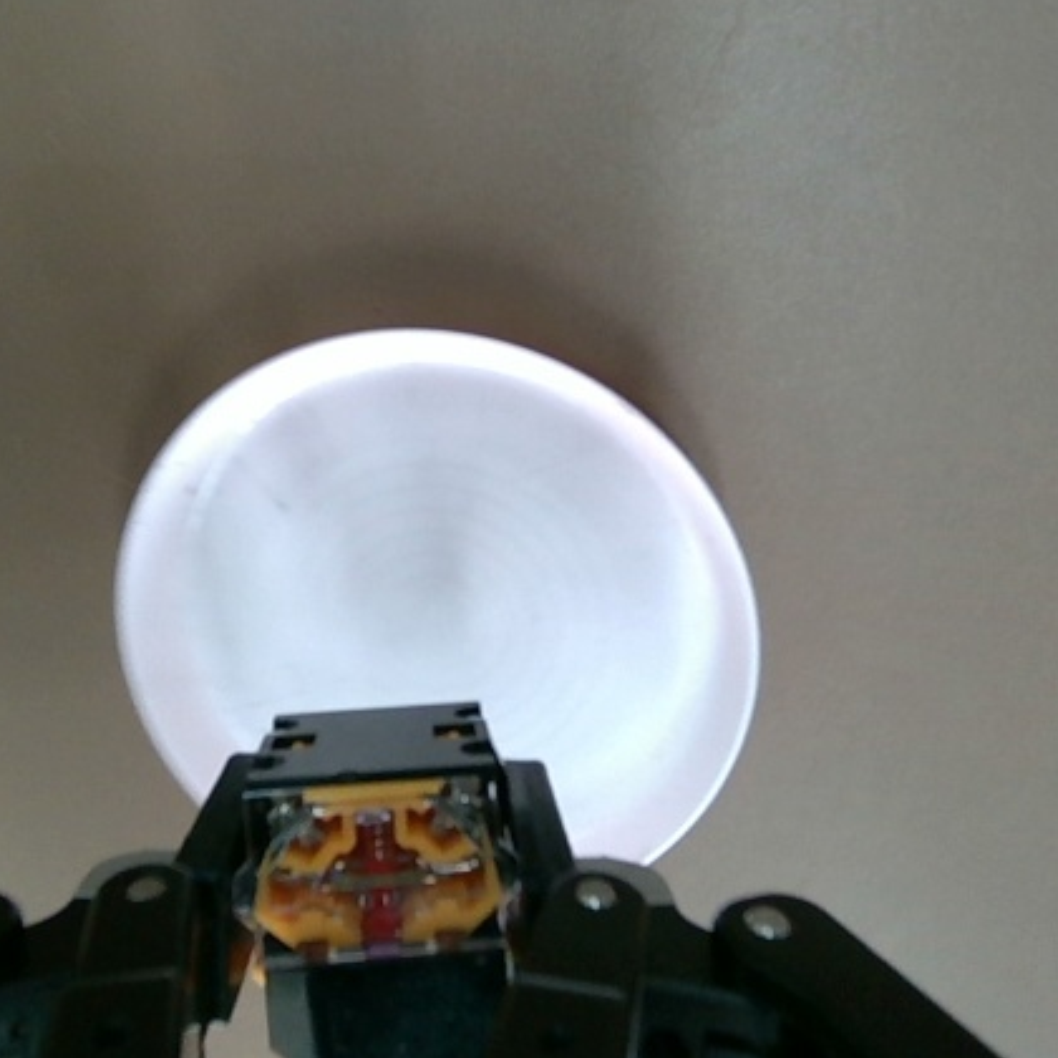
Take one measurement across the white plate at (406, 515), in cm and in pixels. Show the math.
True size ≈ 18.1 cm
Opposite edges: (125, 537), (756, 628)
Size in the image = √((756 - 125)² + (628 - 537)²) = 638 px
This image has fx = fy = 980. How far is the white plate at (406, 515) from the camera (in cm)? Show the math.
Distance = focal length × true size / size in the image = 980 × 18.1 / 638 = 27.8 cm
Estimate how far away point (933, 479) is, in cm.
25.9
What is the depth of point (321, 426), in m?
0.274
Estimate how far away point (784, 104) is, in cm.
23.9
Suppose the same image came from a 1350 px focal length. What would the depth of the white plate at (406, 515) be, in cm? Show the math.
Distance = focal length × true size / size in the image = 1350 × 18.1 / 638 = 38.3 cm
